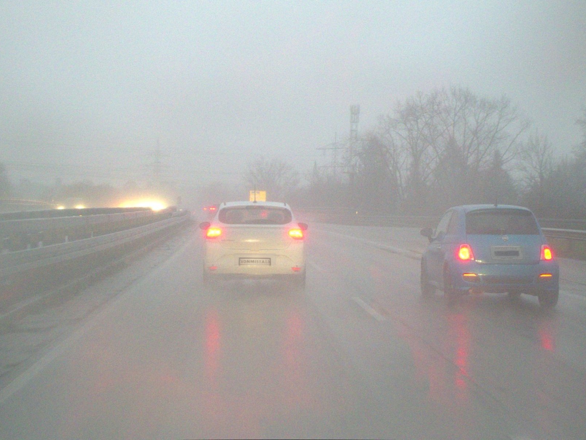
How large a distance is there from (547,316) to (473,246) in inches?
54.0

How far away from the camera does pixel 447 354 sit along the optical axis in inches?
666

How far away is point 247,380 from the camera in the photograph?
19523 millimetres

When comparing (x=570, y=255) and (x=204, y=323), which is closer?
(x=570, y=255)

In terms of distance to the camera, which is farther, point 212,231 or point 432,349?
point 212,231

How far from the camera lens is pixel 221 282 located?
19680 mm

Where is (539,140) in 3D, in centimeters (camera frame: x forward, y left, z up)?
(1706, -335, 107)

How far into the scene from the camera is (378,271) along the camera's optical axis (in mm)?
17168

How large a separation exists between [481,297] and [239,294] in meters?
4.27

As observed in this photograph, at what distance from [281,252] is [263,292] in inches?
26.6

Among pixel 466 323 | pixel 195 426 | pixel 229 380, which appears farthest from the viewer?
pixel 229 380

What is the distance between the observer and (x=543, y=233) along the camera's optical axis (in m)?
17.1

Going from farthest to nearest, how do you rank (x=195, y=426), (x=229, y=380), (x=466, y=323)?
(x=229, y=380) → (x=466, y=323) → (x=195, y=426)

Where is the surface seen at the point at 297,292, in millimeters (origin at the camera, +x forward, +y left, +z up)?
(19648, -70, -1118)

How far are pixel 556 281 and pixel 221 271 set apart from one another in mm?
5336

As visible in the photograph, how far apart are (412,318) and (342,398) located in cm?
748

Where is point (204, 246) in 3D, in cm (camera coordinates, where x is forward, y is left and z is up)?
(1955, 139, -42)

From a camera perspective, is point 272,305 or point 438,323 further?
point 272,305

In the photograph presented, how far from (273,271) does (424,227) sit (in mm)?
3297

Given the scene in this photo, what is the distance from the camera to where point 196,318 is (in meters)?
19.5

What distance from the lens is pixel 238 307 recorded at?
64.5ft

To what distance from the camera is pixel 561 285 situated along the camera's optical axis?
1693 centimetres

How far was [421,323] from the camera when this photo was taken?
17058mm
